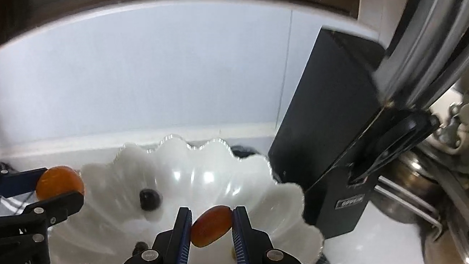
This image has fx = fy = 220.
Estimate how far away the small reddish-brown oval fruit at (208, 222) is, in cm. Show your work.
True span ≈ 1.7 cm
Opposite edges: (202, 213), (219, 237)
Span in the image = sqrt((219 - 202)^2 + (237 - 213)^2) = 29 px
Depth = focal length * true span / span in the image = 220 * 1.7 / 29 = 12.9 cm
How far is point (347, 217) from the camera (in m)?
0.227
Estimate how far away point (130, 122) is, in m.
0.328
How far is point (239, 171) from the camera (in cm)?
27.7
